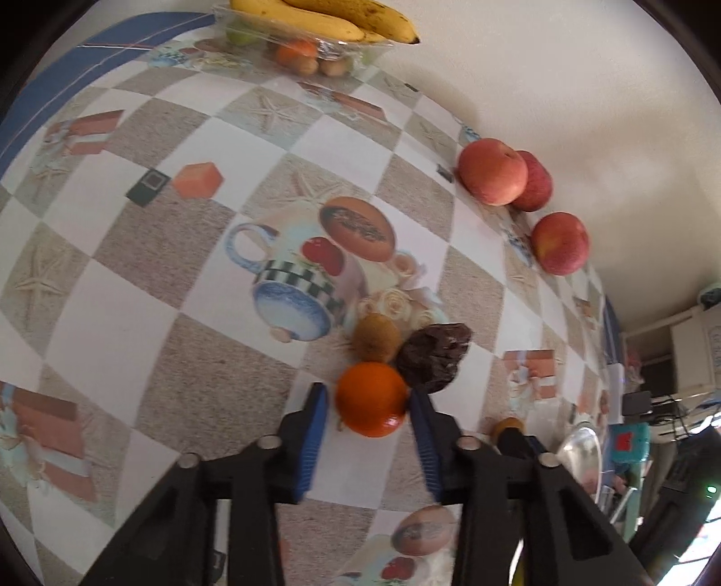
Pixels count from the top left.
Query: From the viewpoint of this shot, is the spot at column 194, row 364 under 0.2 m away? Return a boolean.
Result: true
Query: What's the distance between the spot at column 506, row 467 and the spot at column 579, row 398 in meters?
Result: ~0.293 m
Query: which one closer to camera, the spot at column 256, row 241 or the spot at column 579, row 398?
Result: the spot at column 256, row 241
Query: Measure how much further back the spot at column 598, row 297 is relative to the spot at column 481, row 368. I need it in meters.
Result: ~0.191 m
